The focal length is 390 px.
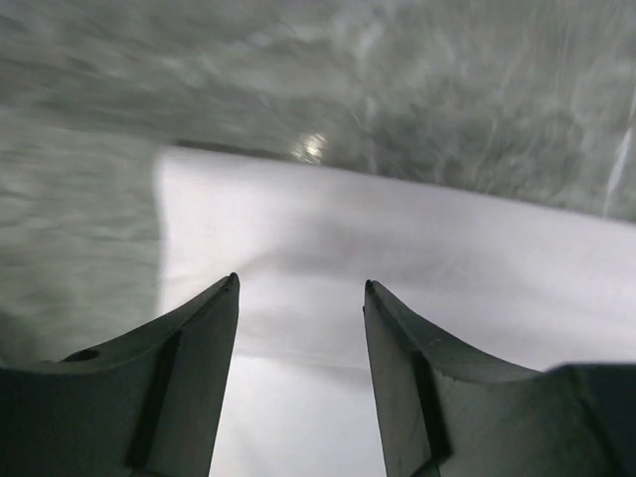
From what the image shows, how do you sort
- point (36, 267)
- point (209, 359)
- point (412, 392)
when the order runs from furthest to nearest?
1. point (36, 267)
2. point (209, 359)
3. point (412, 392)

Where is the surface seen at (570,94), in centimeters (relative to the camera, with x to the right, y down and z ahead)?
(12.8, -7.3, 19.3)

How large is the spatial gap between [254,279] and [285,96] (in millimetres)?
102

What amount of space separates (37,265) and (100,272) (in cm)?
4.0

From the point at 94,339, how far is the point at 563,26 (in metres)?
0.311

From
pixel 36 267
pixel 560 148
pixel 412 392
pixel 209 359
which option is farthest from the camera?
pixel 36 267

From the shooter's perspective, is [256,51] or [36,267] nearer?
[256,51]

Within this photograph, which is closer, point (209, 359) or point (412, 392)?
point (412, 392)

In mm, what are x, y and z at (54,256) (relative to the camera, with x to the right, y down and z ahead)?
(-157, 9, 230)

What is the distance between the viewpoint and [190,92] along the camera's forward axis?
8.07 inches

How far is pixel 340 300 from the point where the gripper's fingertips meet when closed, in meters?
0.078

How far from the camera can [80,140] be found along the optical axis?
21.4 cm

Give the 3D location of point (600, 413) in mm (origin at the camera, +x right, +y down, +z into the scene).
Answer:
(23, 14, 31)

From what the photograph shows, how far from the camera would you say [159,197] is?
0.218 m

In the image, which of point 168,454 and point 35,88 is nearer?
point 168,454

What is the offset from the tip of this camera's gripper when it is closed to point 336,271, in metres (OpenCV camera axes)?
(0.017, 0.000, 0.070)

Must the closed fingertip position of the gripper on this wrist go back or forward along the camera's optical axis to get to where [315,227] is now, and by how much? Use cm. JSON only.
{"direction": "forward", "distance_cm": 6.6}

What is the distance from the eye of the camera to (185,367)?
0.091 meters

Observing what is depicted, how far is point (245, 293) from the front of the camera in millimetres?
226

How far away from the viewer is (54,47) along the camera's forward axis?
20.5cm

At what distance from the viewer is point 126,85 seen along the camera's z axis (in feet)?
0.677

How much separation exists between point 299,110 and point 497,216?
0.119 m

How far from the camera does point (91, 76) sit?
0.207 m

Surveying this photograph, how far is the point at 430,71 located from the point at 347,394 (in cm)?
18.7

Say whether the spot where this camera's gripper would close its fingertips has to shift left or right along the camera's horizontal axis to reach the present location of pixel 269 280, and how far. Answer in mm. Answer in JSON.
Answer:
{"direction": "left", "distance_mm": 21}

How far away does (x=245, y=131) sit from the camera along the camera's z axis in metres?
0.207

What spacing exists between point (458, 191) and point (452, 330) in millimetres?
79
